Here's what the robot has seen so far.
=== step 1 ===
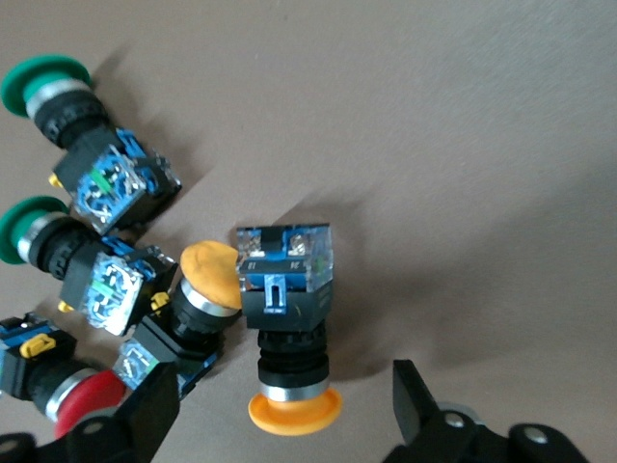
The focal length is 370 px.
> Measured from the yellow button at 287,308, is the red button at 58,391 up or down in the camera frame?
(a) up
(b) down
b
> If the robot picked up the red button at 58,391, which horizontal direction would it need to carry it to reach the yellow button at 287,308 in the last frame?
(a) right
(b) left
a
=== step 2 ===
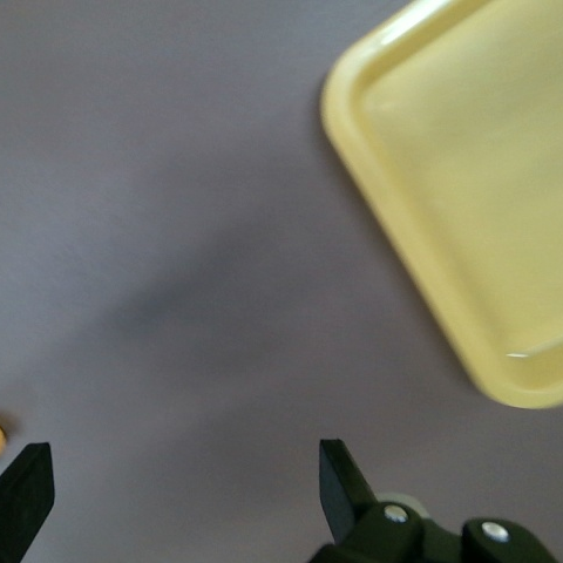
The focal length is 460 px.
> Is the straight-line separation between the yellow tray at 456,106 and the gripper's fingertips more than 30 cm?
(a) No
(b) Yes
a
